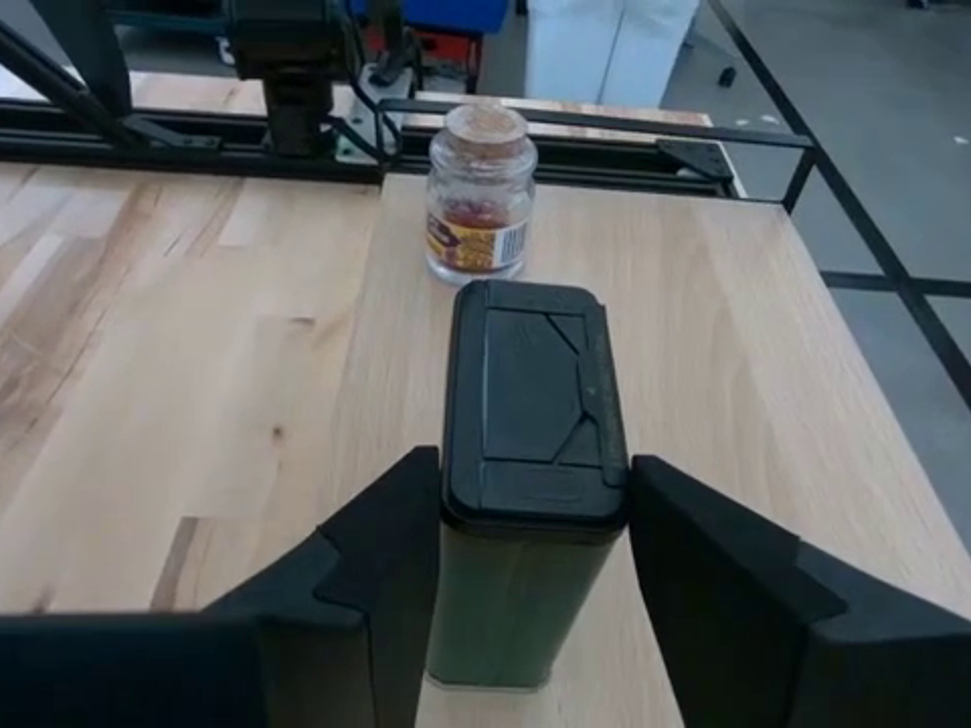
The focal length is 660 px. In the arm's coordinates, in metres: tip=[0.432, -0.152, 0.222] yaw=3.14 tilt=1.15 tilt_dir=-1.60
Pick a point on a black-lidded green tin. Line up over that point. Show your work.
Black-lidded green tin: pixel (535, 441)
Where the gripper would land: (540, 479)
Error right in the picture: about -0.001 m
Error up in the picture: about 0.006 m
Picture right, in the arm's axes = (cos(yaw), sin(yaw)) = (cos(3.14), sin(3.14)) = (-1.000, 0.002)
Picture up, in the arm's axes = (-sin(yaw), cos(yaw)) = (-0.002, -1.000)
Move = error right * picture right + error up * picture up = -0.001 * (-1.000, 0.002) + 0.006 * (-0.002, -1.000) = (0.001, -0.006) m
New position = tip + move = (0.432, -0.152) + (0.001, -0.006) = (0.433, -0.158) m
Length of the move = sqrt(0.001^2 + (-0.006)^2) = 0.006 m
Lined up before the move (within 0.02 m)? 0.006 < 0.02, so yes
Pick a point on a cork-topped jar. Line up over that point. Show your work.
Cork-topped jar: pixel (480, 150)
Where the gripper would land: (540, 479)
Error right in the picture: about -0.009 m
Error up in the picture: about 0.152 m
Picture right, in the arm's axes = (cos(yaw), sin(yaw)) = (cos(3.14), sin(3.14)) = (-1.000, 0.002)
Picture up, in the arm's axes = (-sin(yaw), cos(yaw)) = (-0.002, -1.000)
Move = error right * picture right + error up * picture up = -0.009 * (-1.000, 0.002) + 0.152 * (-0.002, -1.000) = (0.009, -0.152) m
New position = tip + move = (0.432, -0.152) + (0.009, -0.152) = (0.441, -0.304) m
Length of the move = sqrt(0.009^2 + (-0.152)^2) = 0.152 m
Lined up before the move (within 0.02 m)? 0.152 >= 0.02, so no
